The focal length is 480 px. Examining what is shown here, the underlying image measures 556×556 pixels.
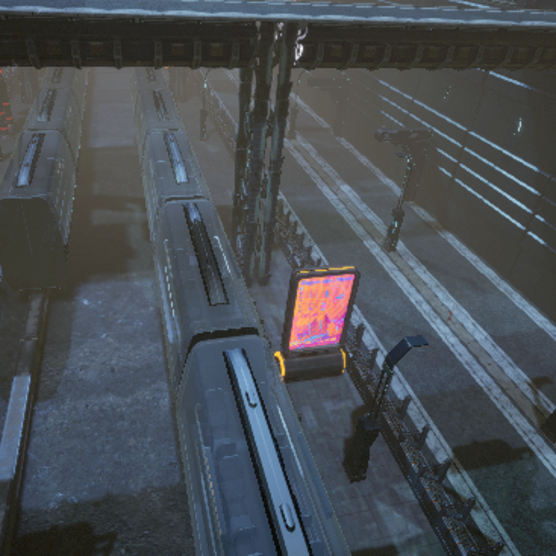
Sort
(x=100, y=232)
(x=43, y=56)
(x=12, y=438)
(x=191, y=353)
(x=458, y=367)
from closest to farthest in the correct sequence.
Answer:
(x=191, y=353) < (x=43, y=56) < (x=12, y=438) < (x=458, y=367) < (x=100, y=232)

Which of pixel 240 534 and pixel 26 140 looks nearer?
pixel 240 534

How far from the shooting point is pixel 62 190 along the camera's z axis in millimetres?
25856

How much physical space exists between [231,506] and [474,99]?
24.3 meters

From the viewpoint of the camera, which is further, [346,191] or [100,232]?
[346,191]

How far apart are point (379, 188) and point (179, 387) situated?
23680 millimetres

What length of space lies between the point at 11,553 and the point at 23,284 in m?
11.2

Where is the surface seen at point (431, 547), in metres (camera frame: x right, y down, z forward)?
(4.22, 7.51, 14.78)

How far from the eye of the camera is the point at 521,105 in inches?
936

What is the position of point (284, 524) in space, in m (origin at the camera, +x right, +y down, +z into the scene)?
(0.06, 4.47, 9.31)

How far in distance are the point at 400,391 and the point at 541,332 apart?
833 centimetres

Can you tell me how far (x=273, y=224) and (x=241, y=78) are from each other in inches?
253

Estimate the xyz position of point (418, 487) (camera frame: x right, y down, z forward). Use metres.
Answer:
(4.19, 6.26, 15.74)

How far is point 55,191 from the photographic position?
24.5 meters

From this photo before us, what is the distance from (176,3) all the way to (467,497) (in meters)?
19.1

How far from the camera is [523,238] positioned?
81.2 ft

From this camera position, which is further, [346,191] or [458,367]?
[346,191]

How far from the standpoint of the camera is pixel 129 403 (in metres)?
18.6

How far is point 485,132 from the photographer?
26.2 m

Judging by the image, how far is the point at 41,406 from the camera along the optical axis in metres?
18.0

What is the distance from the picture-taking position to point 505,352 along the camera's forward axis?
21798 mm

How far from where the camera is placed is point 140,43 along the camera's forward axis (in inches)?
599

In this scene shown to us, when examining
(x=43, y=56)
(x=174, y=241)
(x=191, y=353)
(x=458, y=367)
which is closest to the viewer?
(x=191, y=353)
